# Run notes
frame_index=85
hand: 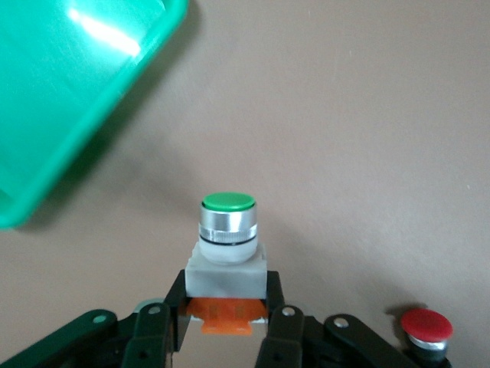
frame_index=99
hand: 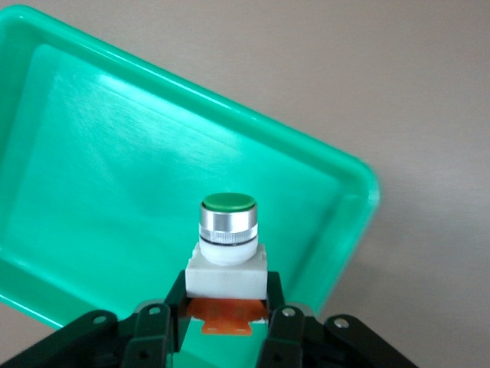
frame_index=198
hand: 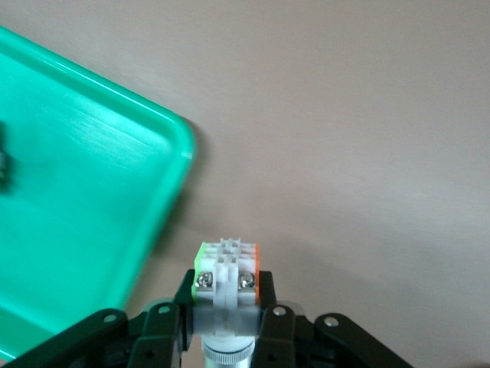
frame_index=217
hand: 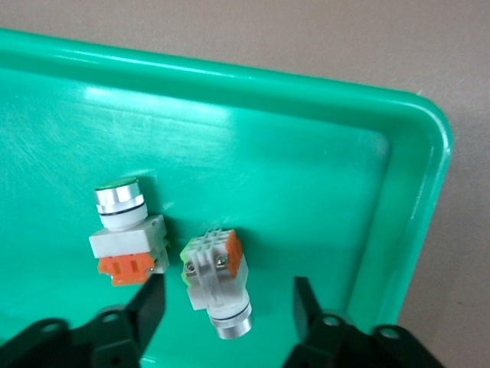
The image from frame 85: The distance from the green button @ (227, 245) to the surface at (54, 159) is 178 mm.
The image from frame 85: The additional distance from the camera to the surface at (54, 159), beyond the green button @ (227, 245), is 98 mm.
